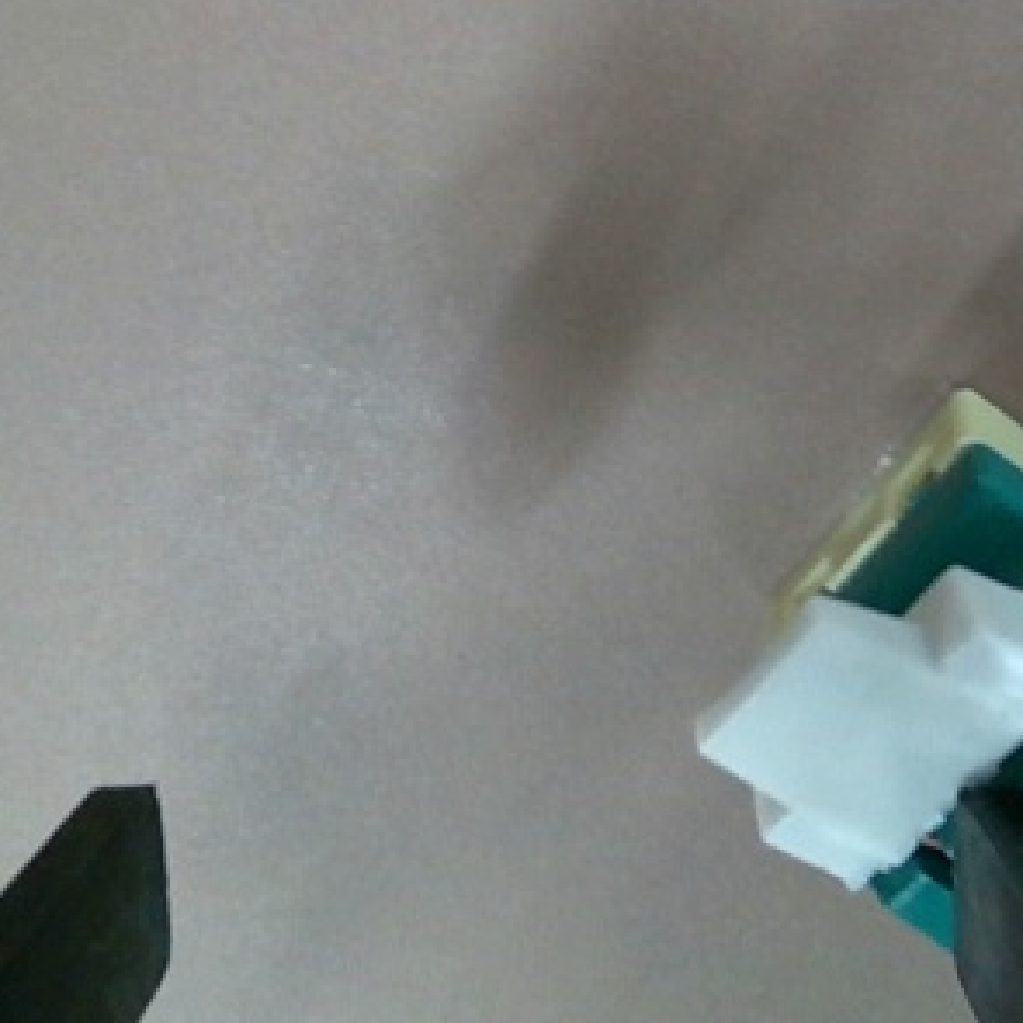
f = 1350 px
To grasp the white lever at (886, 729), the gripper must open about 2.6 cm.
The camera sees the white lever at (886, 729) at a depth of 14.4 cm.
